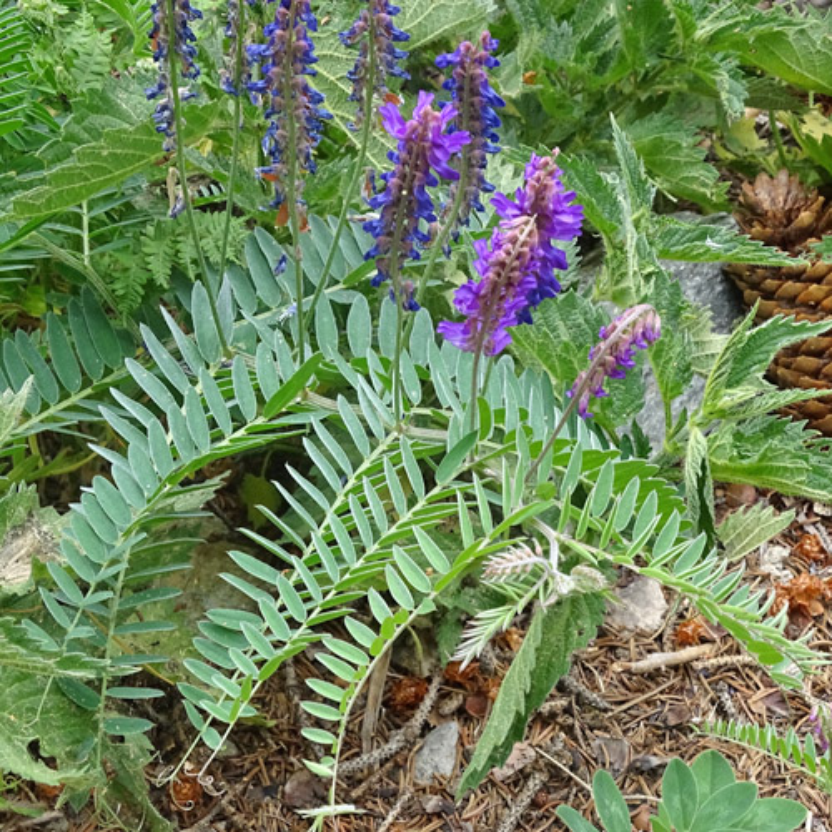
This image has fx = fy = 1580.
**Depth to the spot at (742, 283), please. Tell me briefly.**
Close to 34.9 inches.

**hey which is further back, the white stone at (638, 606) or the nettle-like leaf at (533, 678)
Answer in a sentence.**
I think the white stone.

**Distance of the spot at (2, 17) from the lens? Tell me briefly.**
Looks like 29.4 inches.

